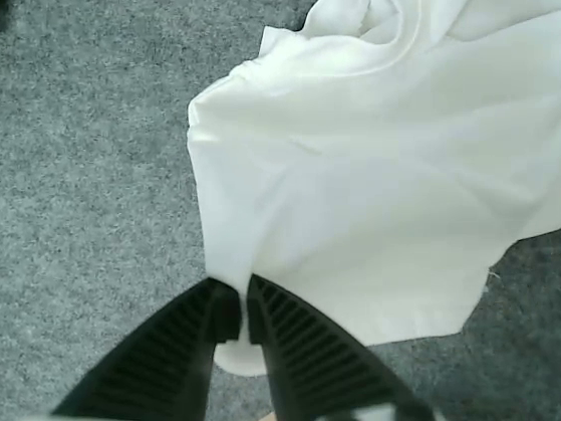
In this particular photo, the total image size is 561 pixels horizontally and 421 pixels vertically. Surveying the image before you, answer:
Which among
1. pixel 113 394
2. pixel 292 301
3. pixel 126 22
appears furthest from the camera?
pixel 126 22

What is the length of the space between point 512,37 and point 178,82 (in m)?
0.16

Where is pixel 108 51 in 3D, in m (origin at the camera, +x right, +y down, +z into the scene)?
(-0.090, -0.083, 0.236)

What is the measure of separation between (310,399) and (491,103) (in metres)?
0.16

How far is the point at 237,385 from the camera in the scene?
0.830 ft

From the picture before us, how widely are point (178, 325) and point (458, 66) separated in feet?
0.52

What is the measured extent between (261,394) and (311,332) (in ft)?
0.54

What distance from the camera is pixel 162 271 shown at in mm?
251

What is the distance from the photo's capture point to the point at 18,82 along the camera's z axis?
9.47 inches

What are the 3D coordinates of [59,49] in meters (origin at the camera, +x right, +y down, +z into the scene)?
(-0.117, -0.085, 0.237)

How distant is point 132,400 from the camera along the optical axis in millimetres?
82

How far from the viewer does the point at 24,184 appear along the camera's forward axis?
9.76 inches

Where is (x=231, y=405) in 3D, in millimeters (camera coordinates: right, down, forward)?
(-27, 108, 253)

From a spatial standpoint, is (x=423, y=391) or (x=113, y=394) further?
(x=423, y=391)

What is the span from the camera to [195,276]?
0.25m

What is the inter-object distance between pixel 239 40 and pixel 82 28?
0.272 ft

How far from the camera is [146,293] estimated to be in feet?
0.83

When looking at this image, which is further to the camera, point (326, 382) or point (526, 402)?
point (526, 402)

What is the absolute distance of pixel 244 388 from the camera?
25.3 cm

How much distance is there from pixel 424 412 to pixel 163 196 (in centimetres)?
19.4

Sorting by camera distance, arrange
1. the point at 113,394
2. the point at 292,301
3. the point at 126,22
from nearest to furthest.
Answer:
1. the point at 113,394
2. the point at 292,301
3. the point at 126,22

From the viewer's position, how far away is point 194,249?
0.815ft

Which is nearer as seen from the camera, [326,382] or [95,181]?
[326,382]
